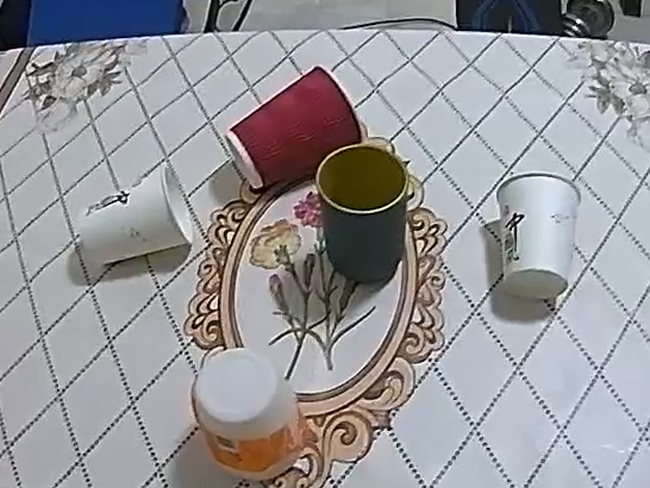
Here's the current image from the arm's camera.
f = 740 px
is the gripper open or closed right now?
Can't tell, gripper not in view
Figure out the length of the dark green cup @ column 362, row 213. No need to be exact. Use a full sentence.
The span of the dark green cup @ column 362, row 213 along its longest direction is 122 mm.
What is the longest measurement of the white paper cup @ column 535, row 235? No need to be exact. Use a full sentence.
The longest visible dimension of the white paper cup @ column 535, row 235 is 105 mm.
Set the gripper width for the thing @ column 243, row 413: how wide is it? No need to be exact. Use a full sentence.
The real-world width of the thing @ column 243, row 413 is close to 62 mm.
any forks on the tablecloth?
No
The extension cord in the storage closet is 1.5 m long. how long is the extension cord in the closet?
The extension cord in the closet is 1.5 m long.
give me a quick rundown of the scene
Several cups are spread over a table with a white diamond-patterned cloth that has a floral oval in the middle. There's a red one, a dark green one with a yellowish inside, two white ones with dark markings, and a white and orange container near the front. Some blue and dark items are visible in the background past the table edge.
